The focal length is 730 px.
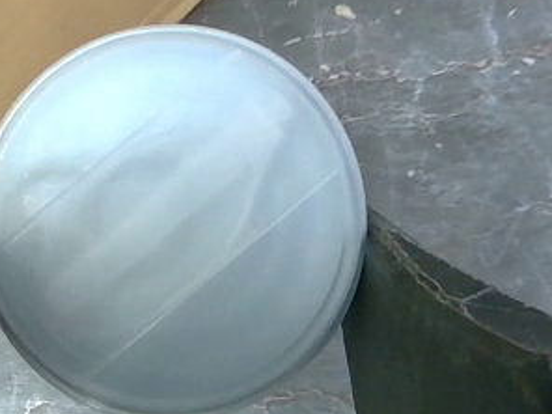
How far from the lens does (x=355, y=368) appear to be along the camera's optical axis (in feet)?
0.44

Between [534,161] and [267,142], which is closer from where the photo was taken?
[267,142]

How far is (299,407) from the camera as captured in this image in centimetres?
27.3

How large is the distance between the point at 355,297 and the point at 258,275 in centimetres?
1.9

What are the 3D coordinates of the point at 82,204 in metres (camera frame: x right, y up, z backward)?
(-0.033, 0.000, -0.122)

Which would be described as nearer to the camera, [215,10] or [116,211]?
[116,211]

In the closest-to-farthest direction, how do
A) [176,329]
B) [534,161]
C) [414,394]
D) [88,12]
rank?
[414,394], [176,329], [88,12], [534,161]

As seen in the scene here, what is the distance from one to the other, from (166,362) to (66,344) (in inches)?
0.67

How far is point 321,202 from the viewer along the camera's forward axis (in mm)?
128

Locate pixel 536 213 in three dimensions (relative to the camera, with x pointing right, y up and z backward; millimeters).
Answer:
(96, -2, -287)

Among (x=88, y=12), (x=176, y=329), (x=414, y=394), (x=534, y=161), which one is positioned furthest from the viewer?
(x=534, y=161)

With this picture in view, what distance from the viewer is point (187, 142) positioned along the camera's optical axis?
12.4cm

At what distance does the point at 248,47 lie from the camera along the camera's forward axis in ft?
0.43

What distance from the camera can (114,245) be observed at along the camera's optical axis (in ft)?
0.40

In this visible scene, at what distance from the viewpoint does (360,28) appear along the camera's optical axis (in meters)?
0.31

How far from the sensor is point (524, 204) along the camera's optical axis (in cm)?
28.8

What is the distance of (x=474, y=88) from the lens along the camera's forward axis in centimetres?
30.0

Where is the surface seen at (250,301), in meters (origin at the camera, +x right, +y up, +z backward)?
(-0.005, -0.016, -0.124)

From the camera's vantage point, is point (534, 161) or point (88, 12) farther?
point (534, 161)

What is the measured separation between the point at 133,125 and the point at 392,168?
18.3cm

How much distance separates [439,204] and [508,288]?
0.126ft

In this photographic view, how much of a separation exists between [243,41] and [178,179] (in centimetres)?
2.8
